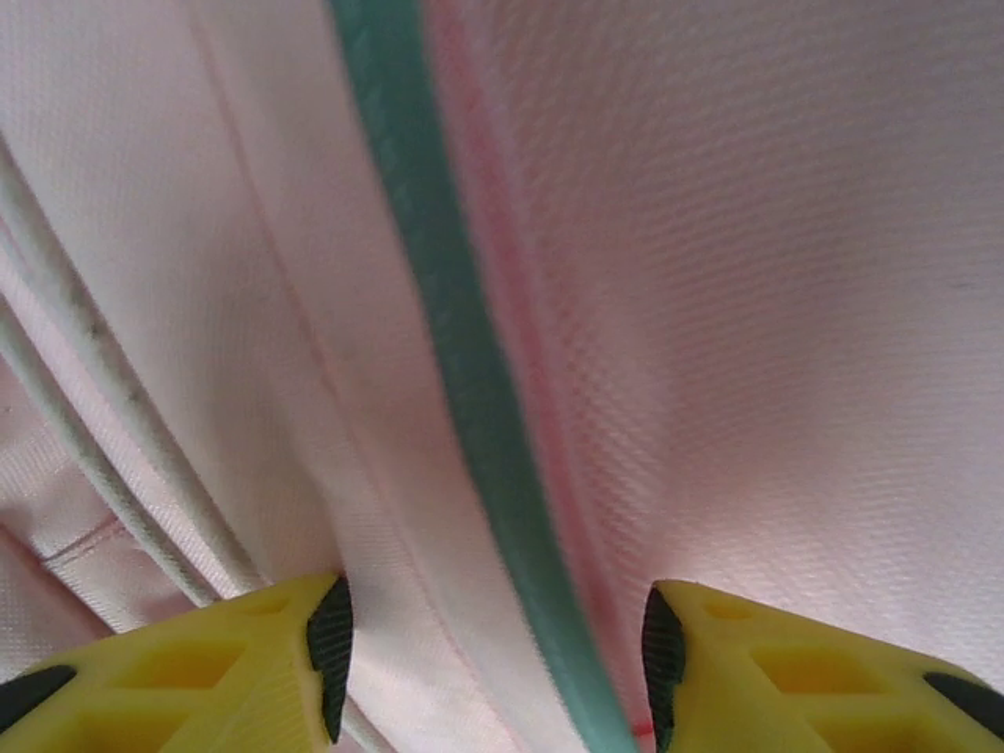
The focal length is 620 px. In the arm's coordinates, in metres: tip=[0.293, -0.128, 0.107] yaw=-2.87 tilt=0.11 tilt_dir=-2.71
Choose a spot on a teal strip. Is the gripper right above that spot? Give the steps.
Teal strip: pixel (381, 32)
Where the gripper would land: (494, 591)
Gap right in the image: about -0.012 m
Gap up in the image: about 0.076 m
Image right, in the arm's axes = (cos(yaw), sin(yaw)) = (cos(-2.87), sin(-2.87)) = (-0.963, -0.268)
Image up, in the arm's axes = (-sin(yaw), cos(yaw)) = (0.268, -0.963)
Move = gap right * image right + gap up * image up = -0.012 * (-0.963, -0.268) + 0.076 * (0.268, -0.963) = (0.032, -0.070) m
Goal = tip + move = (0.293, -0.128) + (0.032, -0.070) = (0.325, -0.198) m
Length of the move = sqrt(0.032^2 + (-0.070)^2) = 0.077 m
Lined up (within 0.02 m)? 0.077 >= 0.02, so no
